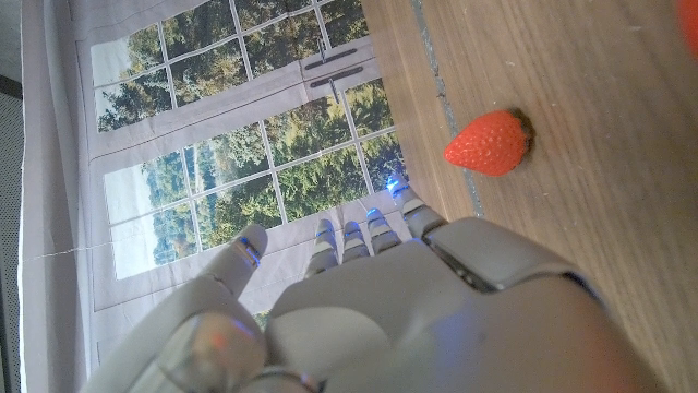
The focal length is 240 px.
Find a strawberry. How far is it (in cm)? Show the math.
Position in the image: (488, 142)
Opposite edges: (471, 122), (515, 167)
Span in the image = sqrt((515 - 471)**2 + (167 - 122)**2) = 63 px
Real span ~ 3.9 cm
Distance from the camera = focal length * real span / span in the image = 240 * 3.9 / 63 = 14.9 cm
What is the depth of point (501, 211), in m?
0.21
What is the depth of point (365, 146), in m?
0.53
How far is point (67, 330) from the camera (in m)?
0.52
